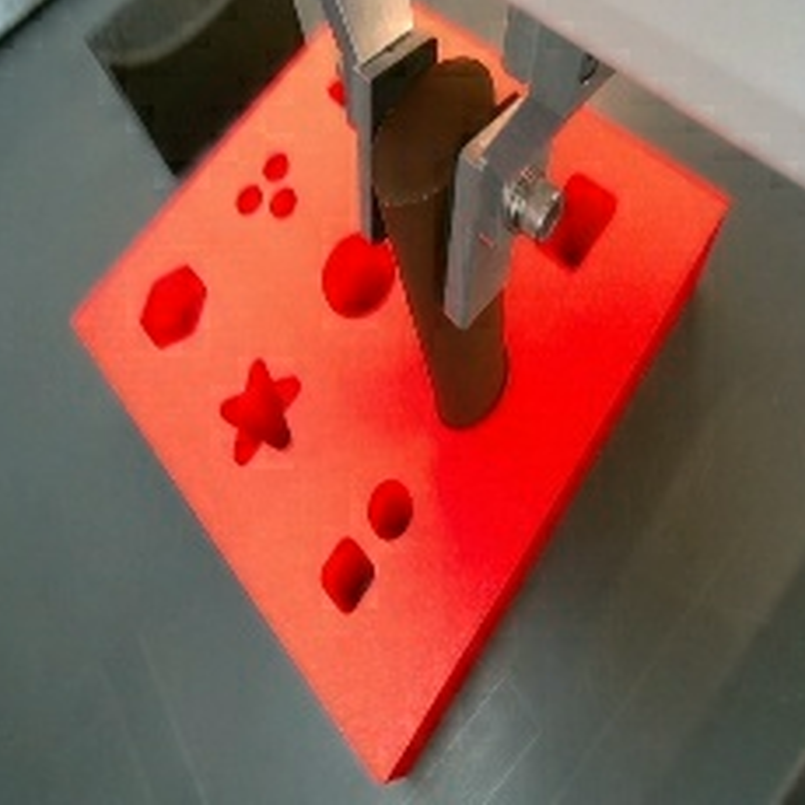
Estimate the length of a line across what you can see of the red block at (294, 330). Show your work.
Actual span ≈ 23.4 cm
Opposite edges: (140, 237), (569, 495)
Span in the image = √((569 - 140)² + (495 - 237)²) = 501 px
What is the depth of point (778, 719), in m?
0.213
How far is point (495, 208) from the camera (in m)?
0.114
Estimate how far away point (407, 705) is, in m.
0.194
